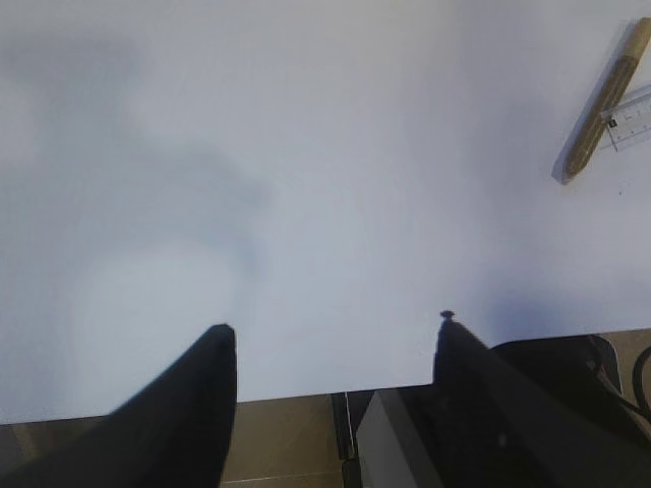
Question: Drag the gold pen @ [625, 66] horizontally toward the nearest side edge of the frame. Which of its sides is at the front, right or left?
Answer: right

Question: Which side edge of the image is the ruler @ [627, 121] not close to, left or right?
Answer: left

